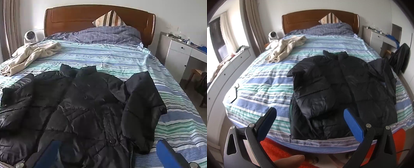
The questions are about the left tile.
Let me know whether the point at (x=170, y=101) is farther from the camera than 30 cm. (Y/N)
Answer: Y.
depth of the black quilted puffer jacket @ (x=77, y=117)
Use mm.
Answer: ~352 mm.
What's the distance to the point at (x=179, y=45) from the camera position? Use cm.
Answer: ~150.5 cm.
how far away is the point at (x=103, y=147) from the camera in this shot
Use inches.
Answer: ~10.6 in.
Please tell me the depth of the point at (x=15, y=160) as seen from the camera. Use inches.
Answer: ~8.1 in.
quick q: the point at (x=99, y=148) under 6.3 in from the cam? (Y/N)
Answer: N.
